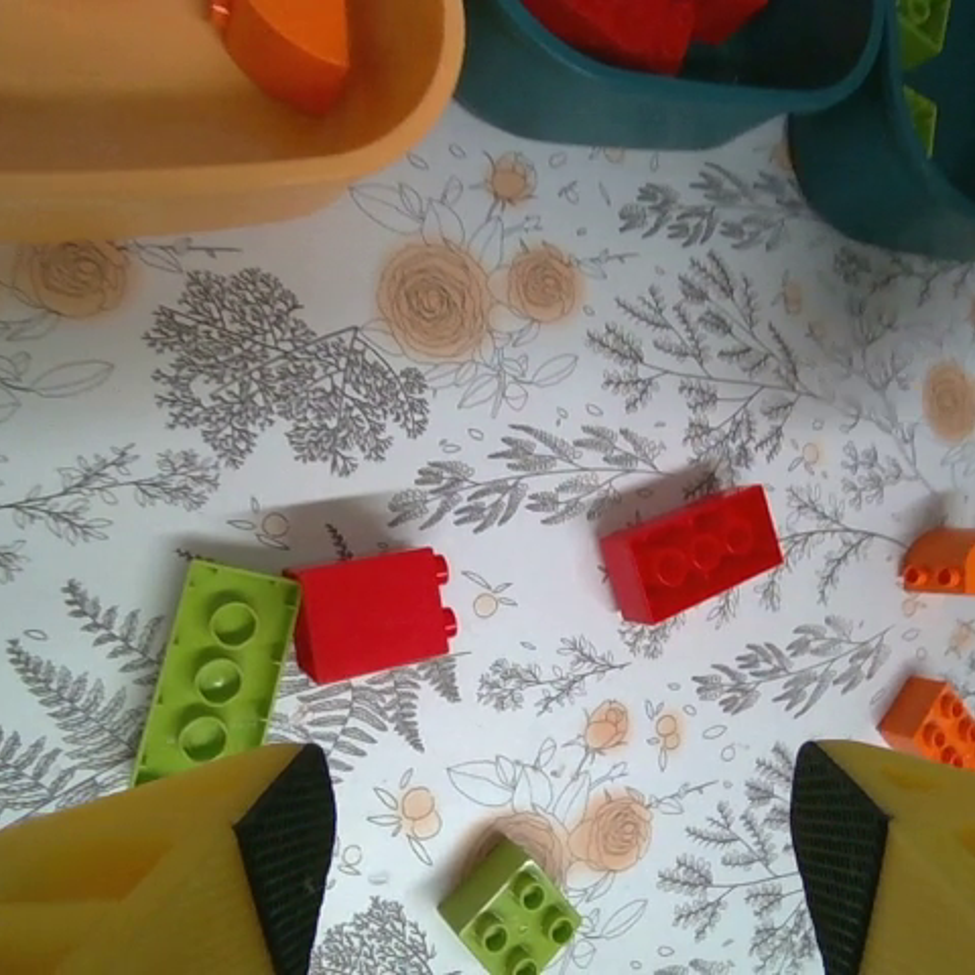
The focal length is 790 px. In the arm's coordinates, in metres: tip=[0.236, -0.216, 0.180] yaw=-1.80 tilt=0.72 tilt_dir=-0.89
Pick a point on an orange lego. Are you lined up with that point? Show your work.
Orange lego: pixel (949, 559)
Where the gripper would land if lowered vertically: (323, 663)
Offset right in the image ≈ 0.266 m
Offset up in the image ≈ 0.024 m
Image right, in the arm's axes = (cos(yaw), sin(yaw)) = (cos(-1.80), sin(-1.80)) = (-0.227, -0.974)
Image up, in the arm's axes = (-sin(yaw), cos(yaw)) = (0.974, -0.227)
Move = offset right × image right + offset up × image up = 0.266 × (-0.227, -0.974) + 0.024 × (0.974, -0.227) = (-0.037, -0.265) m
New position = tip + move = (0.236, -0.216) + (-0.037, -0.265) = (0.199, -0.481) m
Distance to move = √((-0.037)² + (-0.265)²) = 0.268 m
Lined up (within 0.02 m)? 0.268 ≥ 0.02, so no
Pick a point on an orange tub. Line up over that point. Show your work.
Orange tub: pixel (55, 120)
Where the gripper would land if lowered vertically: (323, 663)
Offset right in the image ≈ -0.070 m
Offset up in the image ≈ 0.150 m
Image right, in the arm's axes = (cos(yaw), sin(yaw)) = (cos(-1.80), sin(-1.80)) = (-0.227, -0.974)
Image up, in the arm's axes = (-sin(yaw), cos(yaw)) = (0.974, -0.227)
Move = offset right × image right + offset up × image up = -0.070 × (-0.227, -0.974) + 0.150 × (0.974, -0.227) = (0.162, 0.034) m
New position = tip + move = (0.236, -0.216) + (0.162, 0.034) = (0.398, -0.182) m
Distance to move = √(0.162² + 0.034²) = 0.166 m
Lined up before the move (within 0.02 m)? 0.166 ≥ 0.02, so no
